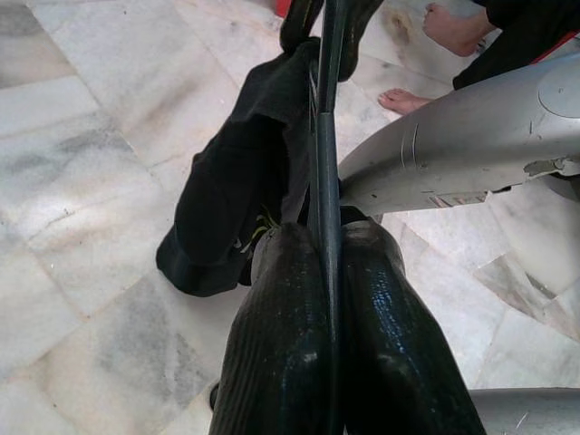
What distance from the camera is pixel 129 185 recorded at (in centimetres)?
81.0

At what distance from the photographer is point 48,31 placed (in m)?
0.901

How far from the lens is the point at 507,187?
0.968 feet

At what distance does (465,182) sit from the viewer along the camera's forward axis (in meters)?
0.310

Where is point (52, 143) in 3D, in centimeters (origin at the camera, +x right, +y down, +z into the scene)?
(-53.3, -16.1, 79.9)

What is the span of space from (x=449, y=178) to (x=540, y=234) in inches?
36.47

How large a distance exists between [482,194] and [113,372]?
0.688m

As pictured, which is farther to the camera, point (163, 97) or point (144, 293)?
point (163, 97)

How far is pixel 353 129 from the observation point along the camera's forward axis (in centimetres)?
104.3

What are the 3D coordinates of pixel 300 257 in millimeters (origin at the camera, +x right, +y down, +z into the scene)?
(1, 8, 73)

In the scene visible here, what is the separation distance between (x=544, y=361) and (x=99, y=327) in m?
1.024

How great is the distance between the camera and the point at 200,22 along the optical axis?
3.384 ft

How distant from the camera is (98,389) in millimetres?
662

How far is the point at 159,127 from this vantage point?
0.881 m

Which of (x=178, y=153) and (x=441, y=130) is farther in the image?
(x=178, y=153)

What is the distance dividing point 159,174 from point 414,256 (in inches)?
25.47

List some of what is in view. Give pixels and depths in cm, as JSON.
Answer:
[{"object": "floor", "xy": [82, 136], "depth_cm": 82.2}]

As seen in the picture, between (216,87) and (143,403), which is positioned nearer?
(143,403)
